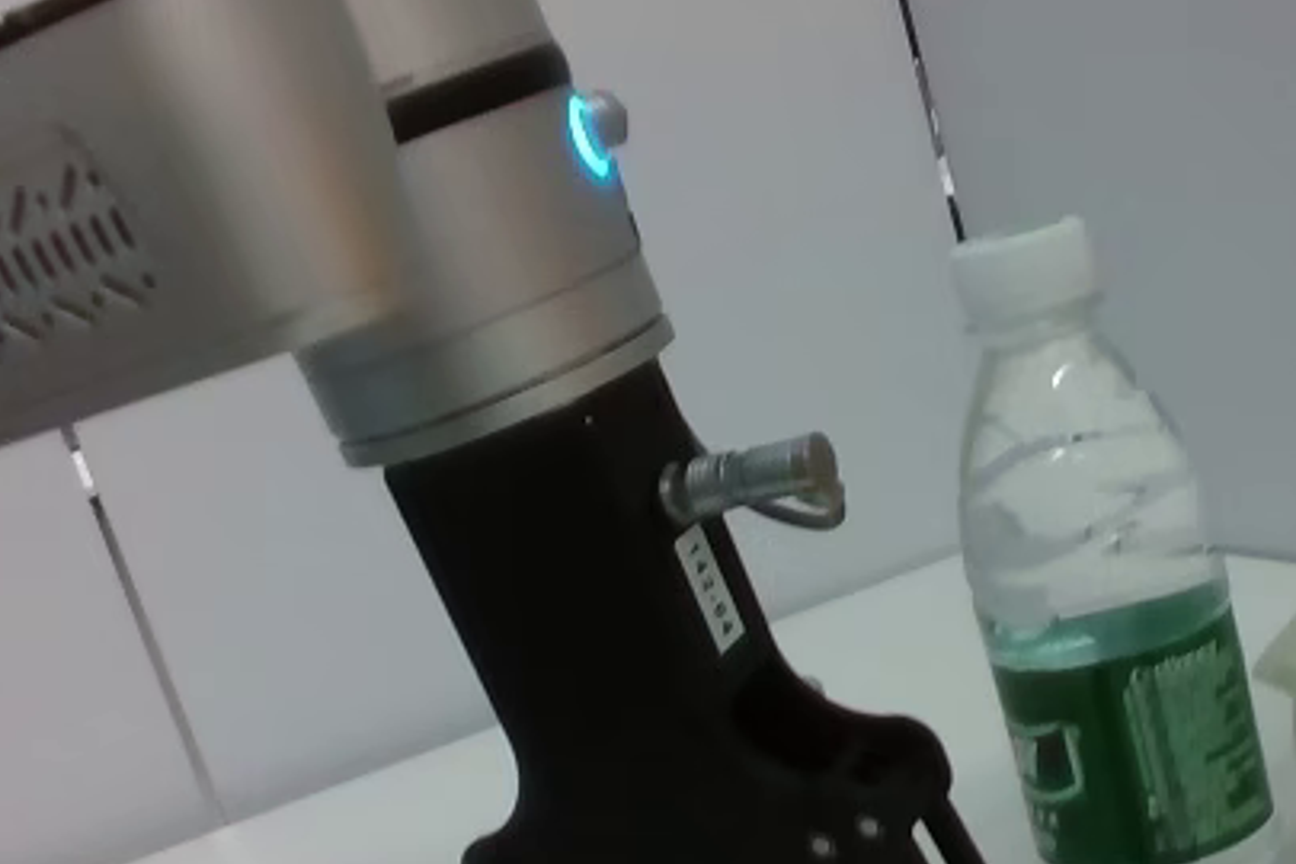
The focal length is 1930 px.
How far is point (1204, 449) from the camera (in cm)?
80.4
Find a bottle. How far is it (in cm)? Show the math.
Location: (1108, 628)
Edge pixels: (979, 631), (1225, 570)
Span in the image = sqrt((1225 - 979)**2 + (631 - 570)**2) = 253 px
Actual span ~ 5.8 cm
Depth = focal length * actual span / span in the image = 1930 * 5.8 / 253 = 44.2 cm
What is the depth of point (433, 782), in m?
0.787
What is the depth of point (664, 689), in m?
0.310
